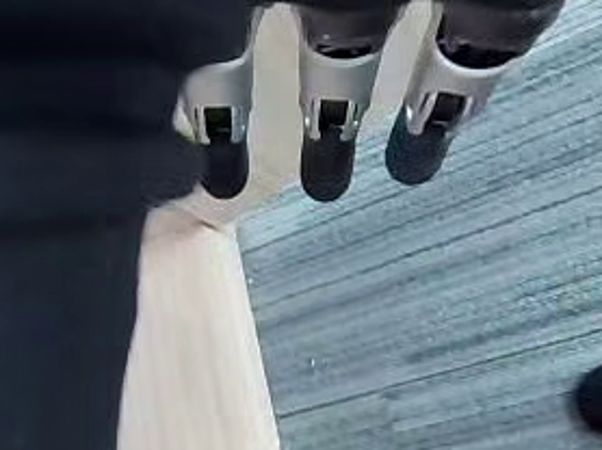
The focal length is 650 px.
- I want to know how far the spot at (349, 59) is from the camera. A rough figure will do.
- approximately 5 inches
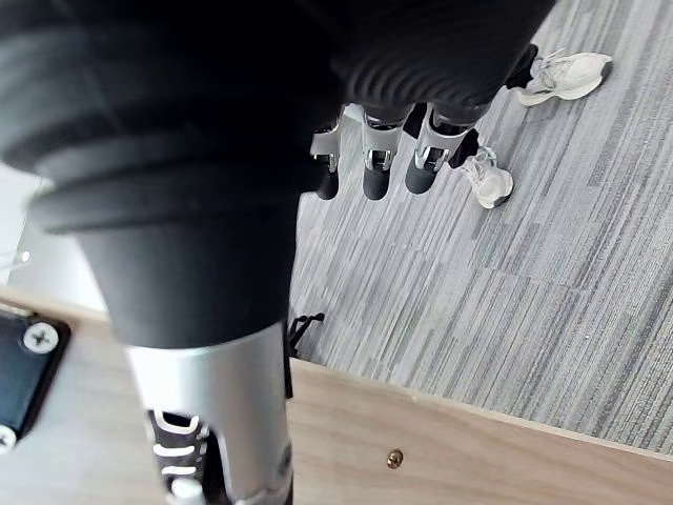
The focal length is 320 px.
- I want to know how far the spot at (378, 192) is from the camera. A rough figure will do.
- approximately 8 inches
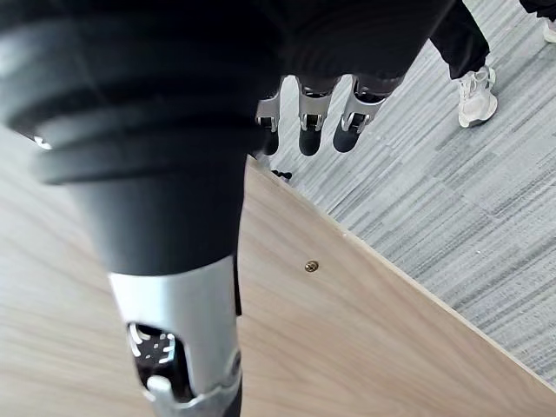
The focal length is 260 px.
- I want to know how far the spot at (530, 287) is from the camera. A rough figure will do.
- approximately 25 inches
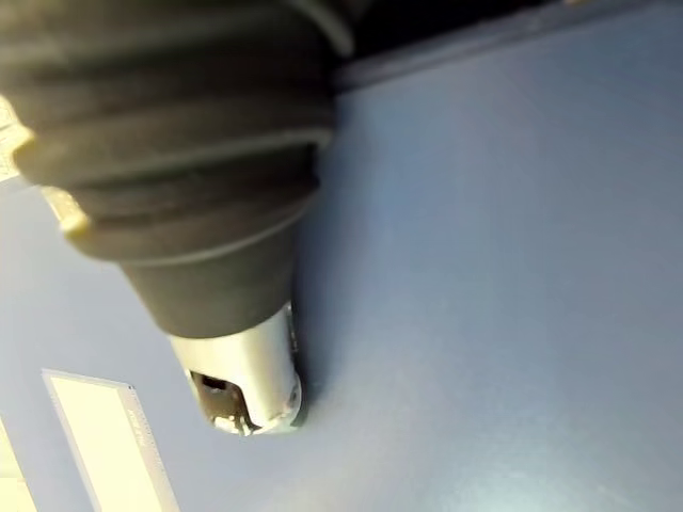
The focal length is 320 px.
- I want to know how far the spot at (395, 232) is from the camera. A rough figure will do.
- approximately 3 inches
